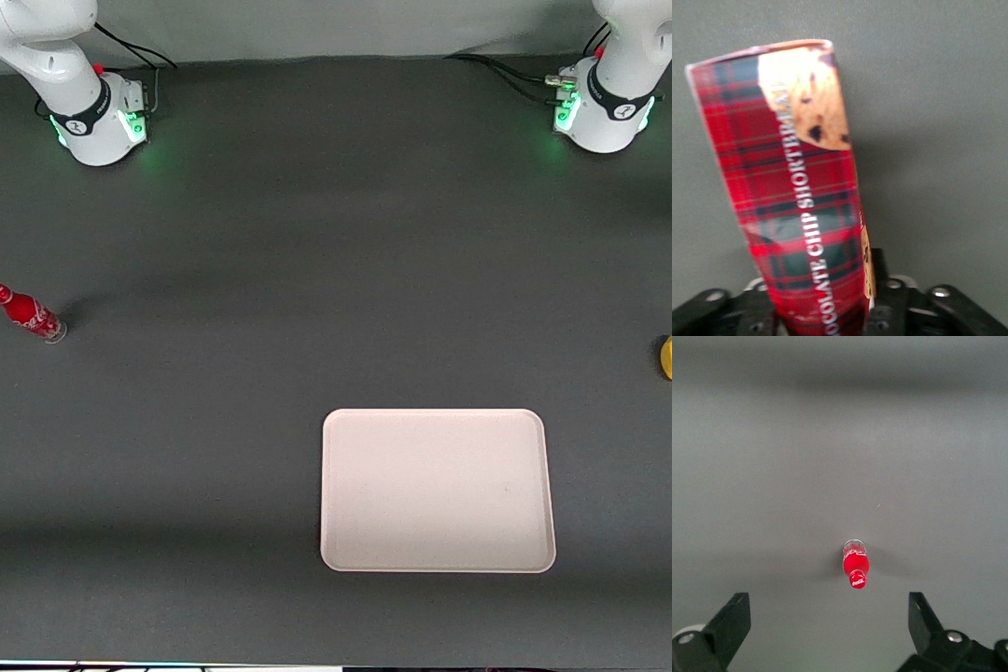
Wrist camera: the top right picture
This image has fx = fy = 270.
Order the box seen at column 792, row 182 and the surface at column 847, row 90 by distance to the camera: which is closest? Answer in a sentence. Of the box seen at column 792, row 182 and the surface at column 847, row 90, the camera is closer to the box seen at column 792, row 182.
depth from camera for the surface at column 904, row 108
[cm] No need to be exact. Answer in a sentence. The camera sees the surface at column 904, row 108 at a depth of 16 cm.
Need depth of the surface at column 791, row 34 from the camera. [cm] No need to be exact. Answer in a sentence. Relative to the camera, the surface at column 791, row 34 sits at a depth of 15 cm.
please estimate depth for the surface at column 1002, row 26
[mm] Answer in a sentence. The surface at column 1002, row 26 lies at roughly 148 mm from the camera.
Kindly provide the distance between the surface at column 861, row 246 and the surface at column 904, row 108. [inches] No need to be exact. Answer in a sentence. The estimated distance from the surface at column 904, row 108 to the surface at column 861, row 246 is 4 in.
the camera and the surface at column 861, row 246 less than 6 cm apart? no
